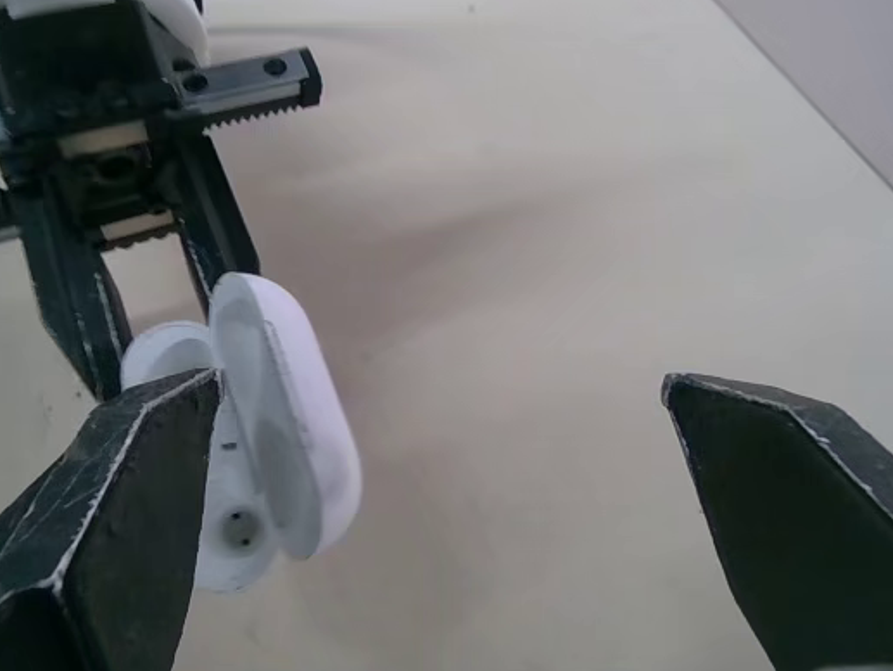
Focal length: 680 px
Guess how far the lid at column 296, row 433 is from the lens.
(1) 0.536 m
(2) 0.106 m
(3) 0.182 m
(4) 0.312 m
(2) 0.106 m
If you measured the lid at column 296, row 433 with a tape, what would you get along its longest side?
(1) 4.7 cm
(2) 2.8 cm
(1) 4.7 cm
